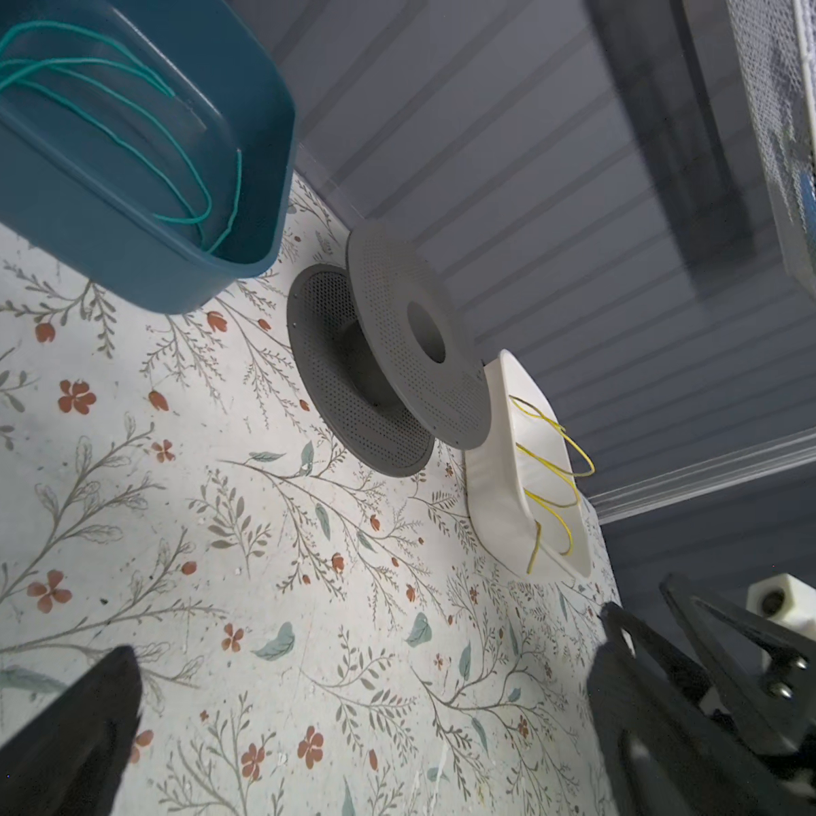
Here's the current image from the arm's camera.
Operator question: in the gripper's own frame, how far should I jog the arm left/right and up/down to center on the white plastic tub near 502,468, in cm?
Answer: The in-plane displacement from the gripper axis to the white plastic tub near 502,468 amounts to 13.7 centimeters to the right and 15.9 centimeters down.
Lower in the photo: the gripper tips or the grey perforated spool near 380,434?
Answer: The gripper tips are lower in the photo.
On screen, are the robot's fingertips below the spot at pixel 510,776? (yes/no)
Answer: No.
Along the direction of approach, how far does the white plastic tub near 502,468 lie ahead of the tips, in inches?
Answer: Still 12.1 inches.
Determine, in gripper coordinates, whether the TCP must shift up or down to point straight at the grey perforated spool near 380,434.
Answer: For pointing at the grey perforated spool near 380,434, the required vertical shift in gripper coordinates is down.
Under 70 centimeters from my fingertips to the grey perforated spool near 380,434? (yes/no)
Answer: Yes.
